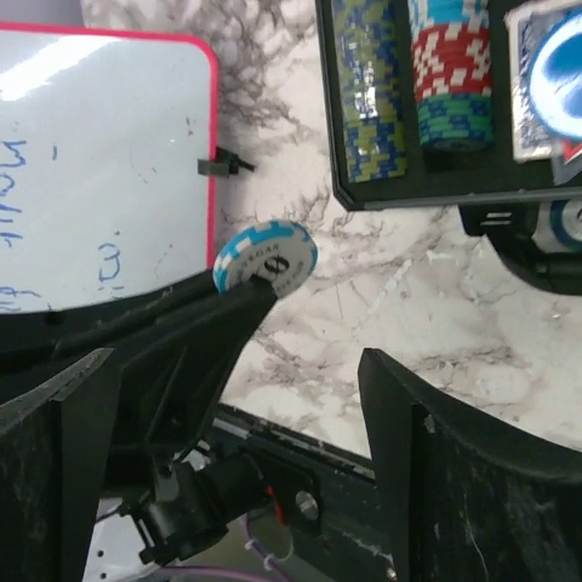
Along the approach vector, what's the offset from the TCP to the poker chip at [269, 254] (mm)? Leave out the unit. 51
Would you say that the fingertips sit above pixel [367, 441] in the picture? yes
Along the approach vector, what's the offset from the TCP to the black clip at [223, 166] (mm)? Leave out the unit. 291
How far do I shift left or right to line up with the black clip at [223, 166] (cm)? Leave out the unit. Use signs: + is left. 2.5
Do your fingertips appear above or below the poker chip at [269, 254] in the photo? below
